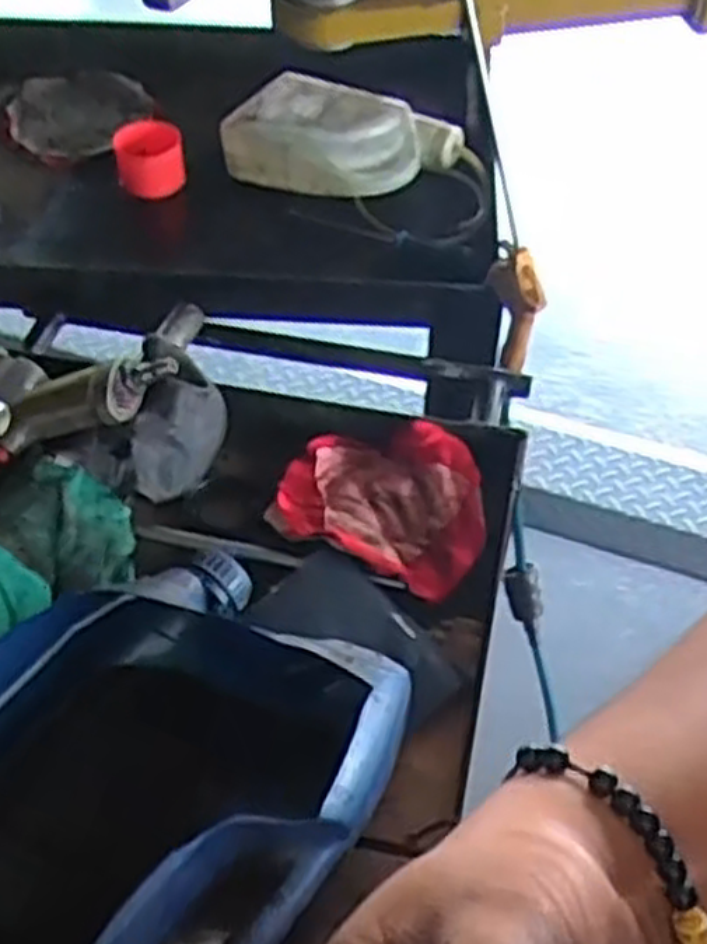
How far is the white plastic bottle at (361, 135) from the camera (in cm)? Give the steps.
Edge pixels: (225, 116), (444, 170)
True size ≈ 22.7 cm
Size in pixels = √((444 - 225)² + (170 - 116)²) = 226 px
Focal length ≈ 1040 px
Distance = focal length × true size / size in pixels = 1040 × 22.7 / 226 = 104.5 cm
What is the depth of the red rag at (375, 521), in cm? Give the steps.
Edge pixels: (289, 462), (482, 550)
True size ≈ 15.7 cm
Size in pixels = √((482 - 289)² + (550 - 462)²) = 212 px
Distance = focal length × true size / size in pixels = 1040 × 15.7 / 212 = 77.0 cm
